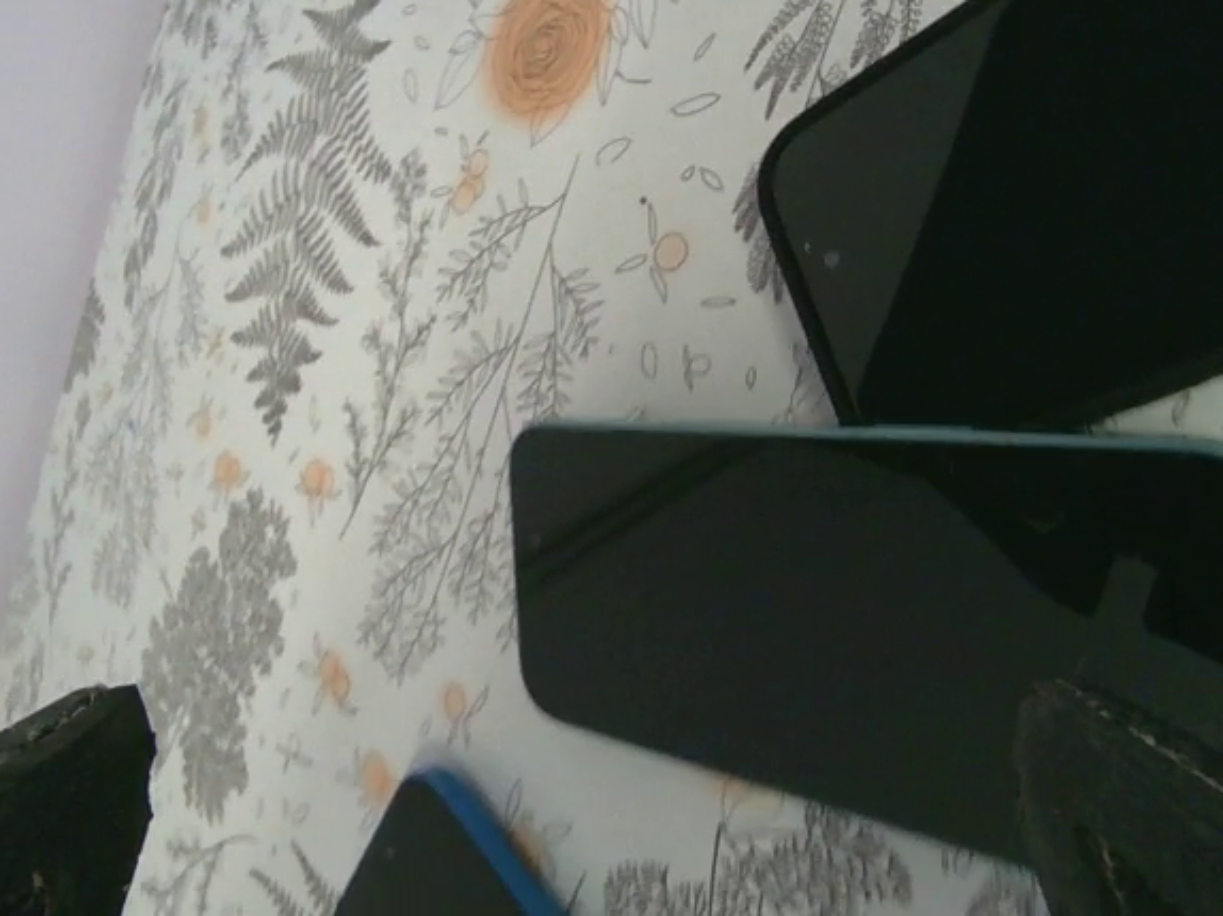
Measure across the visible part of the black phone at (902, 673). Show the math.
Real span ≈ 6.9 cm
Edge pixels: (898, 826), (909, 432)
Apparent span = sqrt((909 - 898)^2 + (826 - 432)^2) = 394 px
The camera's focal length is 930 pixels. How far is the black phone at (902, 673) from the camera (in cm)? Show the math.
Depth = focal length * real span / apparent span = 930 * 6.9 / 394 = 16.3 cm
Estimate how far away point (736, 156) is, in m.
0.205
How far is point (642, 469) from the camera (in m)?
0.199
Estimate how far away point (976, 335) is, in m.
0.157
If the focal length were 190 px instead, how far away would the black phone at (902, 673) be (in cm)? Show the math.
Depth = focal length * real span / apparent span = 190 * 6.9 / 394 = 3.3 cm
